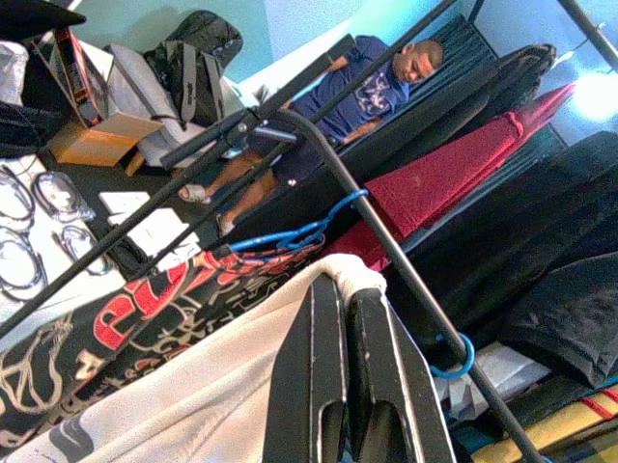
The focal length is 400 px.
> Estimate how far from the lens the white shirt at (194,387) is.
125 mm
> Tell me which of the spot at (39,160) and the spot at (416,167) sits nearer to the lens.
the spot at (416,167)
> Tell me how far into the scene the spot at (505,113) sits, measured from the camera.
529 mm
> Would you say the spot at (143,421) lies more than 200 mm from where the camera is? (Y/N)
N
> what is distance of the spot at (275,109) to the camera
490 mm
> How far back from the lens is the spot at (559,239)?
532 mm
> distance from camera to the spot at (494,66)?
531 mm
